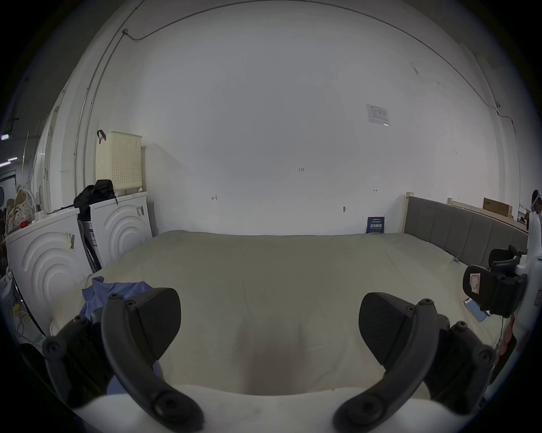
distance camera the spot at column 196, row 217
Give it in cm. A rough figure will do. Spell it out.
one hundred seventeen centimetres
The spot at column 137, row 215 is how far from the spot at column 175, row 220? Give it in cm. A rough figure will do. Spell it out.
thirty-three centimetres
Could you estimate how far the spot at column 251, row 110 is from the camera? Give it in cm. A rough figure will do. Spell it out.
ninety-seven centimetres
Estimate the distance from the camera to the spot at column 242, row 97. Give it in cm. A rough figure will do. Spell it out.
ninety-four centimetres
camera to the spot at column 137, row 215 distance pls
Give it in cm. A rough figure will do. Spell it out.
ninety-three centimetres
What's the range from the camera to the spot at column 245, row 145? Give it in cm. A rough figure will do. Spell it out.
one hundred four centimetres
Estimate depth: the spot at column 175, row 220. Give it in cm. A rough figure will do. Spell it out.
one hundred eighteen centimetres
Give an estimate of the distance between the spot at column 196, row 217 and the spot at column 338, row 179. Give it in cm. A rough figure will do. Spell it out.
one hundred eleven centimetres
